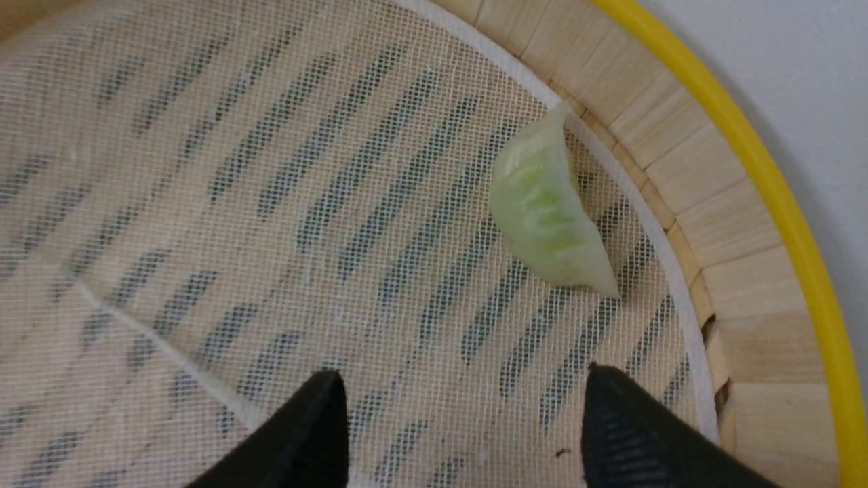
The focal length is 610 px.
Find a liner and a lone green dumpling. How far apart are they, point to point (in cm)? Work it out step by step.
Liner: pixel (270, 204), depth ≈ 16.0 cm
Lone green dumpling: pixel (546, 217), depth ≈ 16.0 cm
Offset across the image ≈ 7.2 cm
Depth offset = 16.0 - 16.0 = 0.0 cm
Total distance = √(offset across the image² + depth offset²) = √(7.2² + 0.0²) = 7.2 cm
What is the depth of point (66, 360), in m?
0.14
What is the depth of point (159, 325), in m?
0.15
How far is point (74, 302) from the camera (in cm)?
14.6
